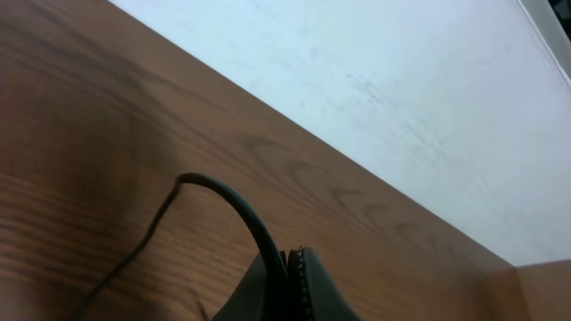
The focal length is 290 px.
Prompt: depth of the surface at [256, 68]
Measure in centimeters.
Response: 46

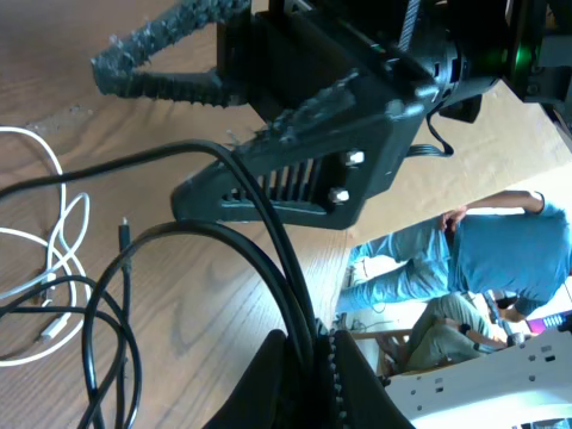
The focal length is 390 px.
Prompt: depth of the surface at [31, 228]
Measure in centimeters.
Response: 34

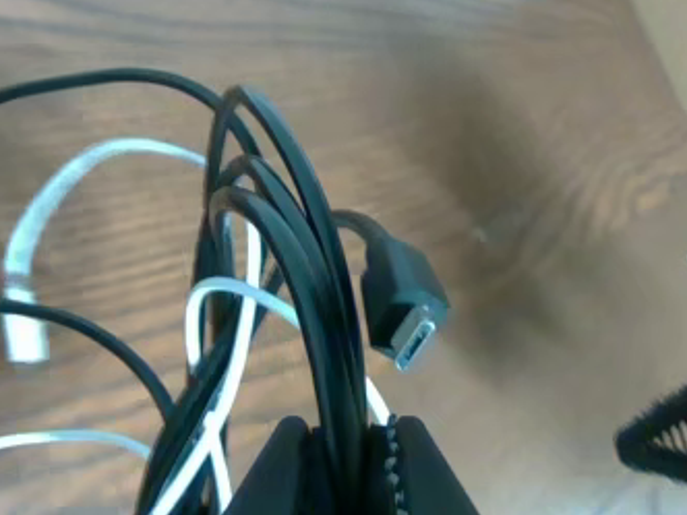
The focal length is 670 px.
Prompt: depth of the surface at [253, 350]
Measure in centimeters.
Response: 32

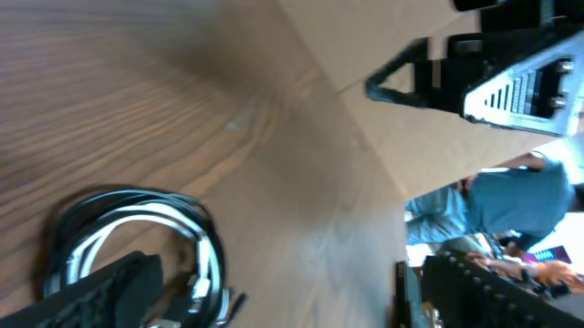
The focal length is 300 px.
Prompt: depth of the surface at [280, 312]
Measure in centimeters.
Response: 30

